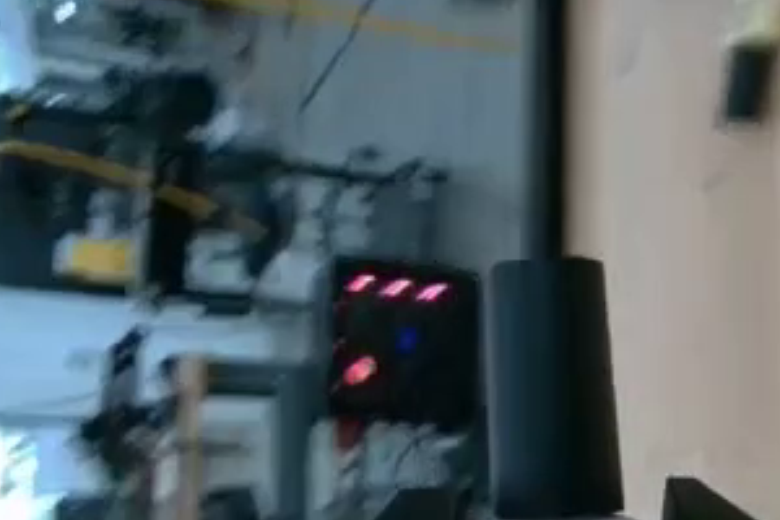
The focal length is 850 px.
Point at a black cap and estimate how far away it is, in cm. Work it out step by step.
Location: (557, 466)
Edge pixels: (542, 261), (559, 518)
Apparent size = √((559 - 542)² + (518 - 261)²) = 258 px
True size ≈ 3.0 cm
Distance from the camera = focal length · true size / apparent size = 850 · 3.0 / 258 = 9.9 cm
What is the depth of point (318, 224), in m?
3.562
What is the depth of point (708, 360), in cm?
35.7
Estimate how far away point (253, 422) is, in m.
2.895
